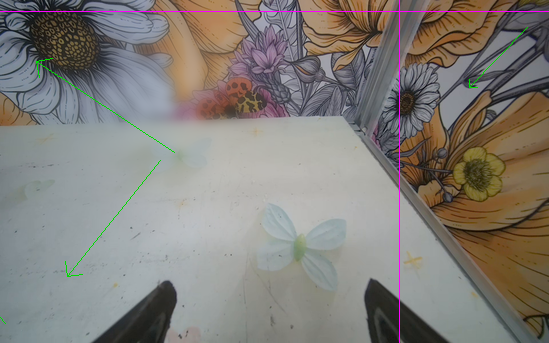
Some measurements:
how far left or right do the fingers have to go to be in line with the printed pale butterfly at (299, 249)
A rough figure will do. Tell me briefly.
It's 4 centimetres right.

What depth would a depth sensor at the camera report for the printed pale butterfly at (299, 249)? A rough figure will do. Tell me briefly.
Its depth is about 21 centimetres.

